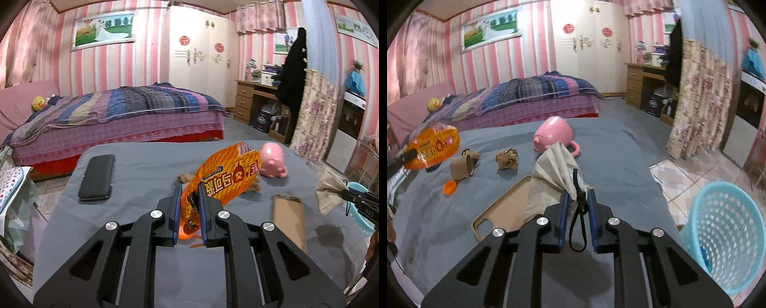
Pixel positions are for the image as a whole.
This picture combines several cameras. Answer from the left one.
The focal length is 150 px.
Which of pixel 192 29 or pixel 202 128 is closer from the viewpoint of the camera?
pixel 202 128

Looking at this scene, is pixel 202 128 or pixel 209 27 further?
pixel 209 27

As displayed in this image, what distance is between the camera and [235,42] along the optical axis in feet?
8.03

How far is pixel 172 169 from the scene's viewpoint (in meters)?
0.35

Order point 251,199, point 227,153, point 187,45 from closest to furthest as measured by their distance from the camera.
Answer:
1. point 227,153
2. point 251,199
3. point 187,45

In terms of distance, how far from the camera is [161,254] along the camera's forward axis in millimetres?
174

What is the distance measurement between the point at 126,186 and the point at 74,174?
6.95 inches

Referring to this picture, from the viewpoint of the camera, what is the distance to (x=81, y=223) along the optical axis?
191 millimetres

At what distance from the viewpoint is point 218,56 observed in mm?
2448

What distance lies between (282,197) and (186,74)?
8.500ft

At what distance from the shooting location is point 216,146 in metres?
0.45

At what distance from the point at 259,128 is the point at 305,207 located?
2.19 metres

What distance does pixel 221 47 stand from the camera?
2.38m

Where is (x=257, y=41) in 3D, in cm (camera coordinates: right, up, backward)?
(137.4, 221.2, -209.0)

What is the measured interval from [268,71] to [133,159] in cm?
258.0

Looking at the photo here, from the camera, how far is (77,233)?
6.74 inches

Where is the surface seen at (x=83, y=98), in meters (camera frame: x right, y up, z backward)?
(-1.535, 0.753, -1.594)
